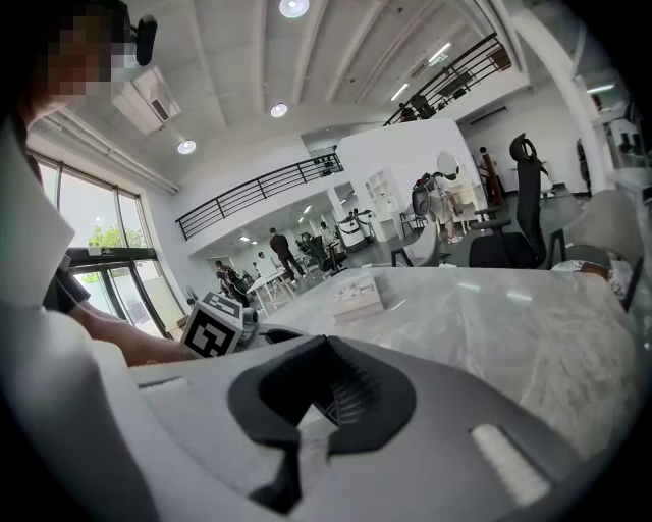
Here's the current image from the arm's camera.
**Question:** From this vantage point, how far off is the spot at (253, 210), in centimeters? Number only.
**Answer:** 464.7

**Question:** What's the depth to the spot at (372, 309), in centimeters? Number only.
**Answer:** 45.5

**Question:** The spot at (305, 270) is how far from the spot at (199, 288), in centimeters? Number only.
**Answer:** 347.3

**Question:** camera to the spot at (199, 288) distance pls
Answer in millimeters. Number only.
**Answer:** 3944

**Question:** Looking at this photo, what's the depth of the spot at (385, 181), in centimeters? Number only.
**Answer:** 384.1

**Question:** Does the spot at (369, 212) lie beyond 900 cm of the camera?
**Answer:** nope

